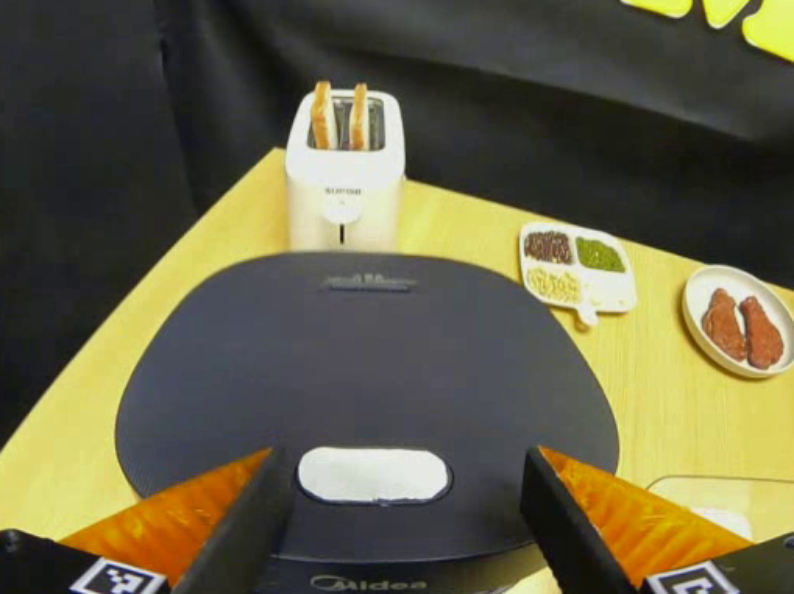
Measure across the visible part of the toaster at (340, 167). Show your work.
Real size ≈ 11.0 cm
Edge pixels: (284, 167), (404, 167)
Size in pixels = 404 - 284 = 120 px
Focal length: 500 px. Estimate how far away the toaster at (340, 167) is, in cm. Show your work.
Distance = focal length * real size / size in pixels = 500 * 11.0 / 120 = 45.8 cm
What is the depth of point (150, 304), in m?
0.460
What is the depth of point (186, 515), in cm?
10.0
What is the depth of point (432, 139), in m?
0.726
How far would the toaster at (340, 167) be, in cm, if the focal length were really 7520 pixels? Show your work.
Distance = focal length * real size / size in pixels = 7520 * 11.0 / 120 = 689.3 cm
